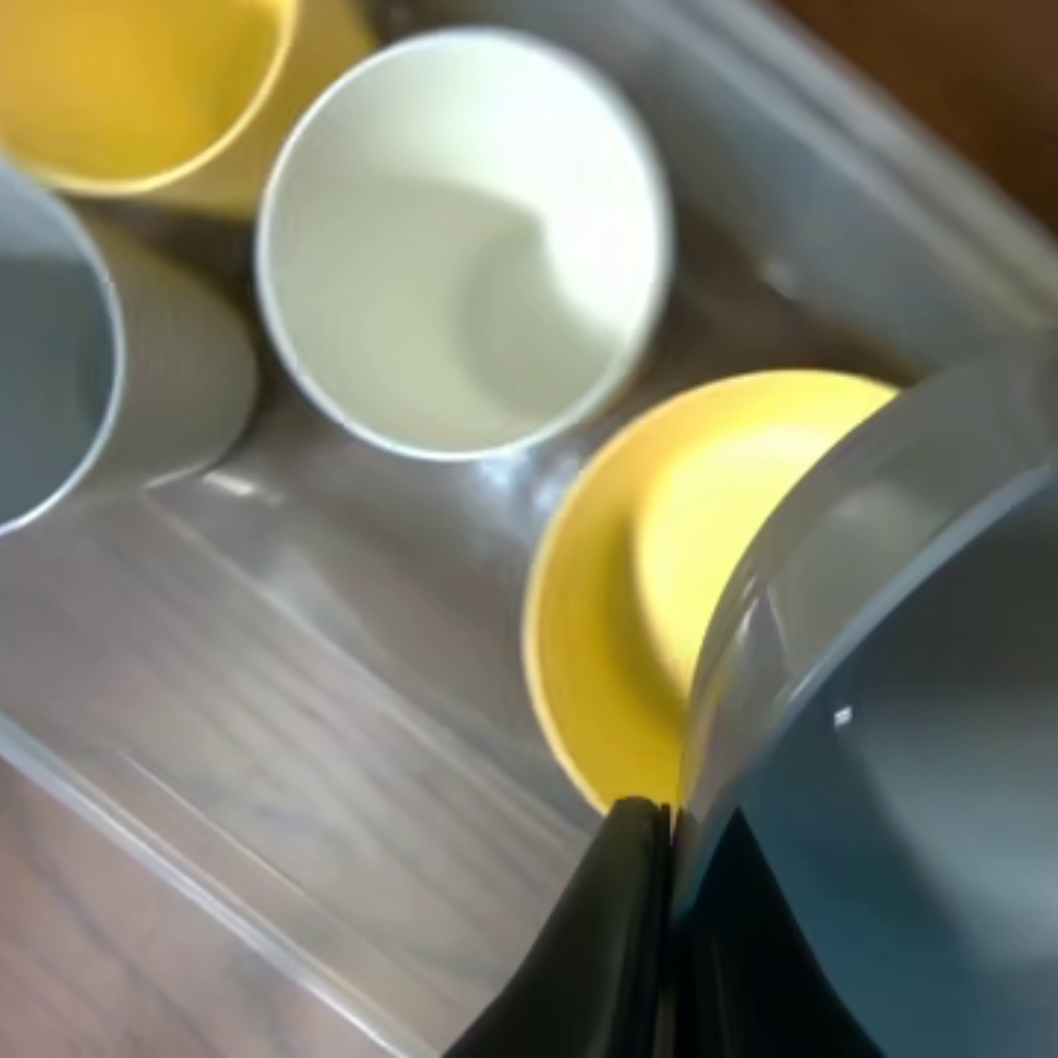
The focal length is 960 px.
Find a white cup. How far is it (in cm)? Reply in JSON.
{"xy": [468, 230], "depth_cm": 25.2}
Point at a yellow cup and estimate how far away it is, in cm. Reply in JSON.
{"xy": [139, 98], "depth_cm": 21.4}
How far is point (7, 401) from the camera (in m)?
0.236
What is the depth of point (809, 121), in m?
0.254
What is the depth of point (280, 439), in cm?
26.5
